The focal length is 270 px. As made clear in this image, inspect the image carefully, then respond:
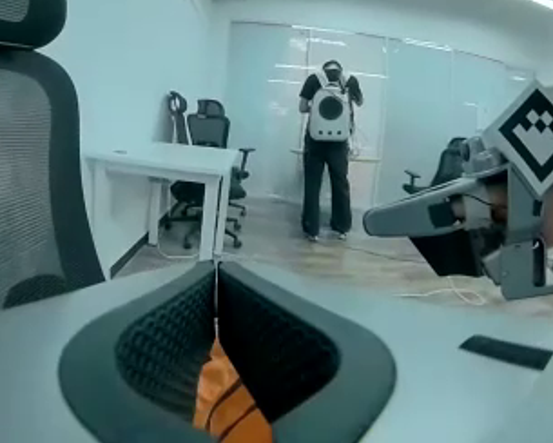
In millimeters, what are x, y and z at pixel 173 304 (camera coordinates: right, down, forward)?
(-32, 28, 86)

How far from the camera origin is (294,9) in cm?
311.3

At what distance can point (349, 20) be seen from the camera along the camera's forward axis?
3265 mm

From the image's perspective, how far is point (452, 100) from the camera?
12.612 feet

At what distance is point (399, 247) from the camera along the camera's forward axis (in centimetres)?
278.3

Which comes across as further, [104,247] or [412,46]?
[412,46]

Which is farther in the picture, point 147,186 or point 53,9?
point 147,186

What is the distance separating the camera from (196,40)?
2.383m

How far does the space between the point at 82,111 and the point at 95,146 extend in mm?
197

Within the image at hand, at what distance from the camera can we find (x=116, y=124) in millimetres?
1181

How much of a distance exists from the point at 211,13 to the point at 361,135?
8.975 feet

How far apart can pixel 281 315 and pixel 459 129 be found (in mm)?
5099

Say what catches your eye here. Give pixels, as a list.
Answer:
- orange bag (232, 427)

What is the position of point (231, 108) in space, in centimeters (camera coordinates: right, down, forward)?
(-58.6, -151.5, 343.4)

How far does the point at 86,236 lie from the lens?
0.369 m

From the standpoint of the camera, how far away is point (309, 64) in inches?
133.91

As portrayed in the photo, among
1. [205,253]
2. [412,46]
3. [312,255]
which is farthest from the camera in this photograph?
[412,46]

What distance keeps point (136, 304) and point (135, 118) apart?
1.639 meters
